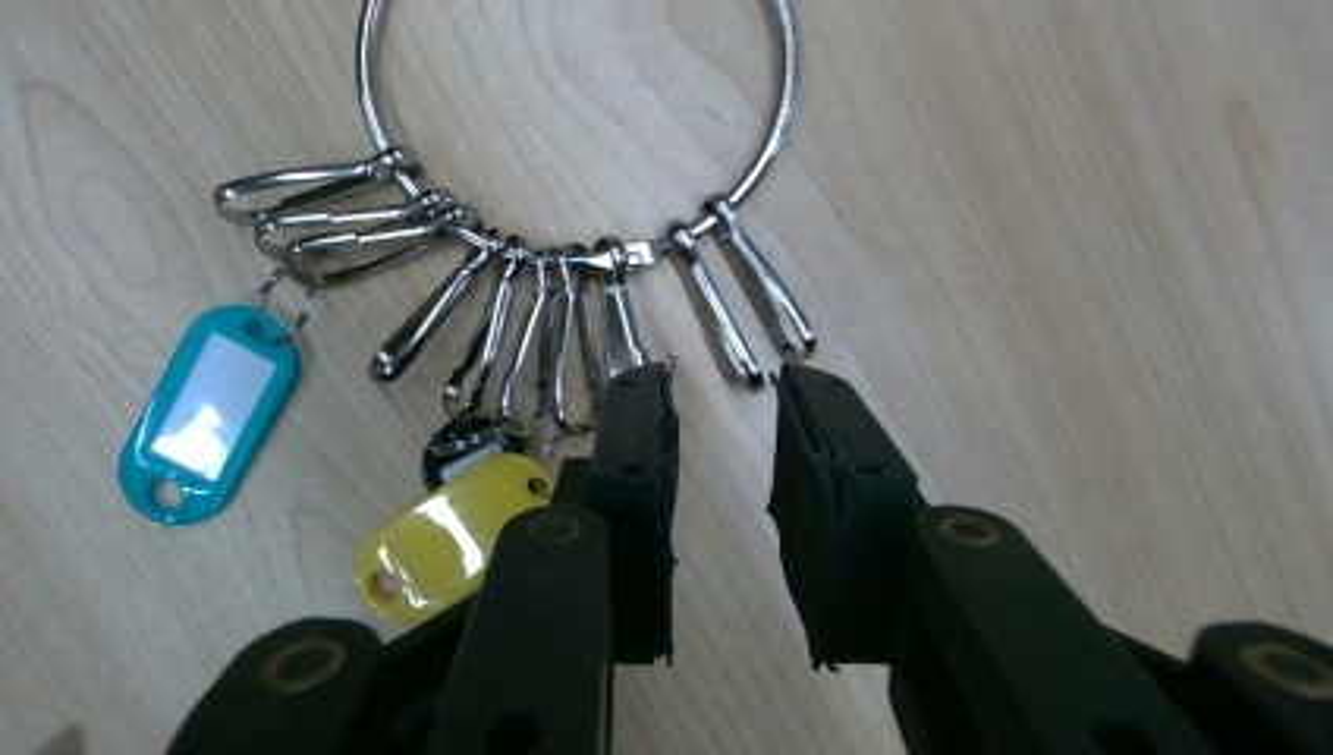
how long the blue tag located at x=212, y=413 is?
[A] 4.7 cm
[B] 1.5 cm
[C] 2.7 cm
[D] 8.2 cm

[A]

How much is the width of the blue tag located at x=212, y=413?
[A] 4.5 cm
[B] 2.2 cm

[B]

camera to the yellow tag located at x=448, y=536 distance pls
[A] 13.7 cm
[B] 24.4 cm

[A]

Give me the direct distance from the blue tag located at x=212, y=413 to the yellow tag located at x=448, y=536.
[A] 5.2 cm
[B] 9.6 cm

[A]

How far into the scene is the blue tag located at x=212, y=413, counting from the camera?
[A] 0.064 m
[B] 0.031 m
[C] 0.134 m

[C]

